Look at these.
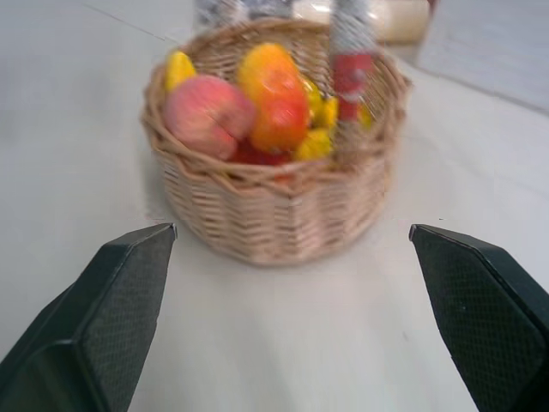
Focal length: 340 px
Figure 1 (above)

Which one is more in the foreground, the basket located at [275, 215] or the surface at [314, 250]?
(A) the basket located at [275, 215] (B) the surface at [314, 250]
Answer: (A)
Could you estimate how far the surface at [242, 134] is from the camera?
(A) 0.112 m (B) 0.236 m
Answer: (B)
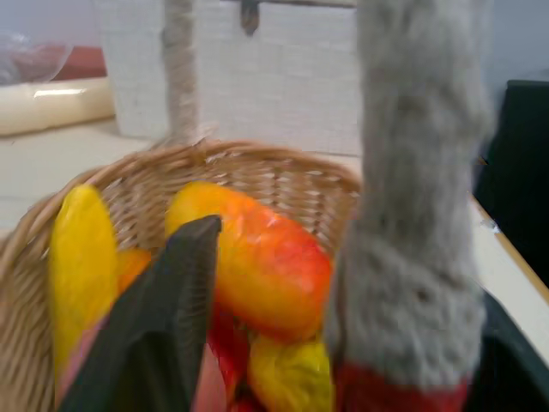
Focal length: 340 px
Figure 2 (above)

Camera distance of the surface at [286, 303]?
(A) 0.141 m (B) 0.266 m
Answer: (A)
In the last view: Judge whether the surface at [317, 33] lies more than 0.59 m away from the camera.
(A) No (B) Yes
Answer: (A)
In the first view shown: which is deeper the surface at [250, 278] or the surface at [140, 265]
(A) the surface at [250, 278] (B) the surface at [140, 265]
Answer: (A)
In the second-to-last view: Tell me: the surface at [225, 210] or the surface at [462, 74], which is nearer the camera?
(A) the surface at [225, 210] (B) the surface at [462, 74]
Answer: (A)
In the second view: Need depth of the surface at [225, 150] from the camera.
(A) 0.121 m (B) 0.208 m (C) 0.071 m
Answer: (B)
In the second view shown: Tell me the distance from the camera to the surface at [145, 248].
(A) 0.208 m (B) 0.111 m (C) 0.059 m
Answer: (A)
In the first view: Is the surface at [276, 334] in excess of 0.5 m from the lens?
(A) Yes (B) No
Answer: (B)
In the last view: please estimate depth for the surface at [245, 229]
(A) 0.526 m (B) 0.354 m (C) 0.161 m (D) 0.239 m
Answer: (C)
